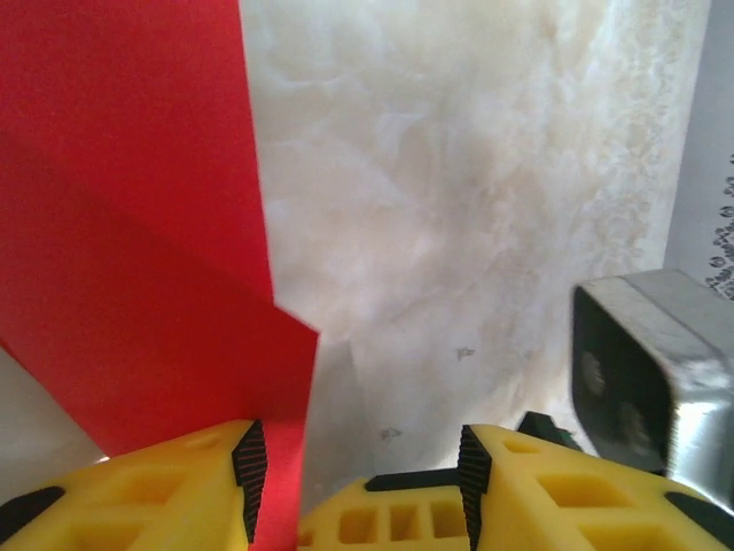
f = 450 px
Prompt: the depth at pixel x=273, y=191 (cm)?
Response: Maybe 11.2cm.

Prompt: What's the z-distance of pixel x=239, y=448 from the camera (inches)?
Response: 3.1in or so.

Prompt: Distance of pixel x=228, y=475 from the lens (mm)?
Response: Around 73mm.

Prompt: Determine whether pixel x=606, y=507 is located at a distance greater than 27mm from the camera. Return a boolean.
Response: True

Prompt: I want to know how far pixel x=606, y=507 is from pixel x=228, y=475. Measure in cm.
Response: Roughly 5.6cm in a straight line.

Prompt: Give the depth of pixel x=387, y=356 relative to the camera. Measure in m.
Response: Approximately 0.159m.

